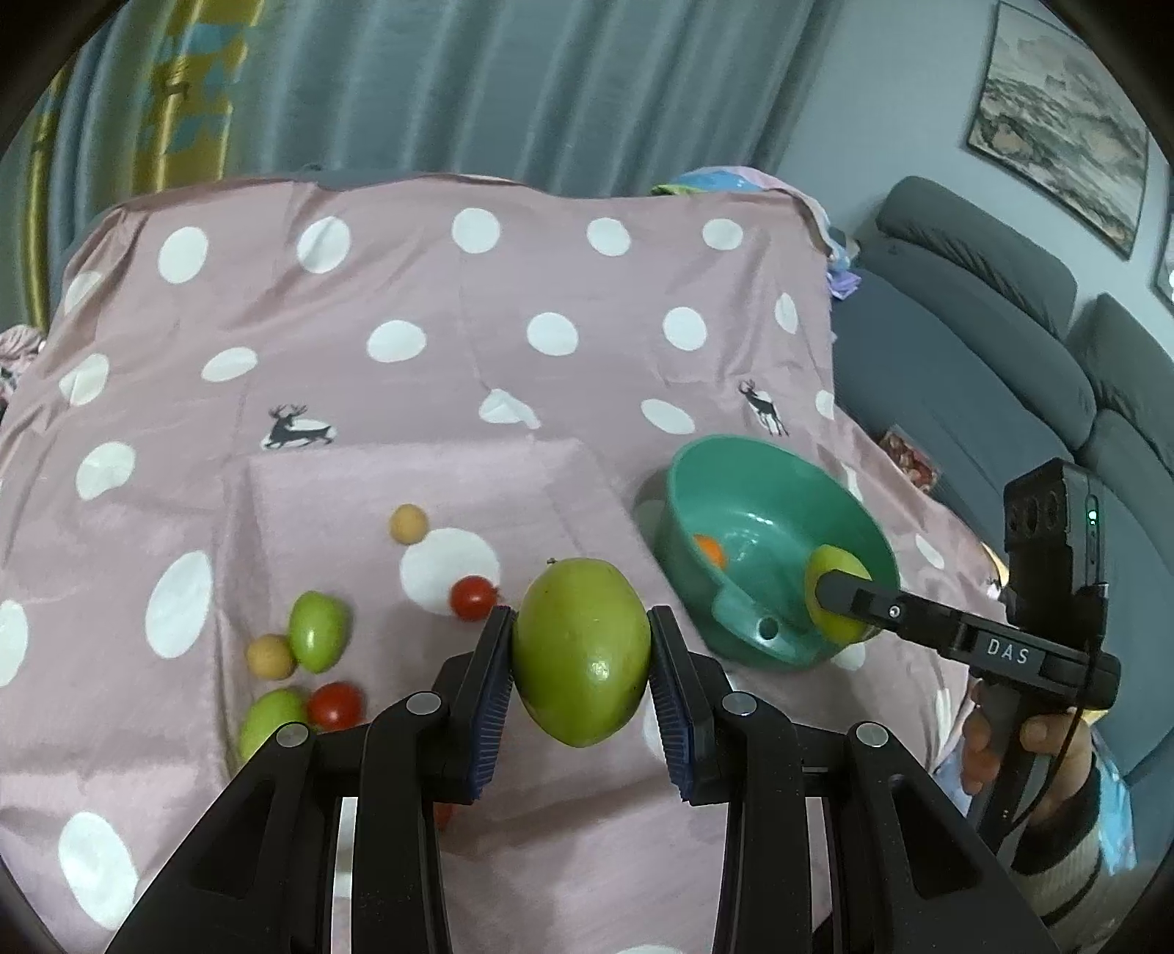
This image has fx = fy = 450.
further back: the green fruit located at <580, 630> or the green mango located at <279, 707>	The green mango.
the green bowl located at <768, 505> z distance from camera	0.40 m.
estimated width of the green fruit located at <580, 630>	0.03 m.
